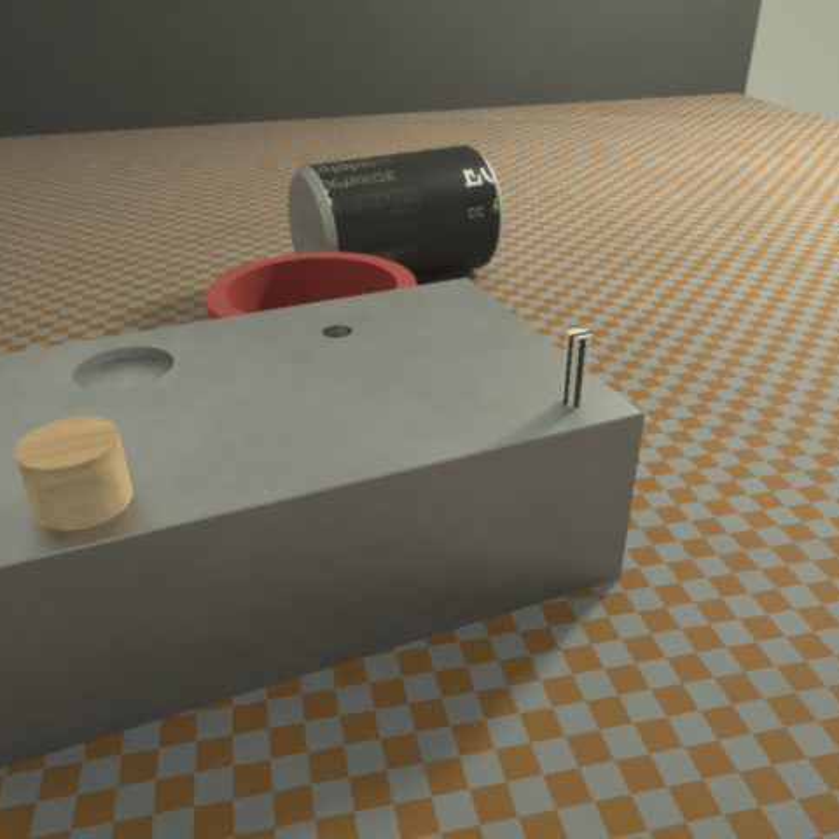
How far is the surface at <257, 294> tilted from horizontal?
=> 90 degrees
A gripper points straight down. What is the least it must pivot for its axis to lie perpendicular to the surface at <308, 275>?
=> 90 degrees
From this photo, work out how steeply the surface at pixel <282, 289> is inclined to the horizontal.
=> 90 degrees
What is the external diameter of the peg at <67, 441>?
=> 2.3 centimeters
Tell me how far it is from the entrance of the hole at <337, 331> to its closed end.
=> 0.4 centimeters
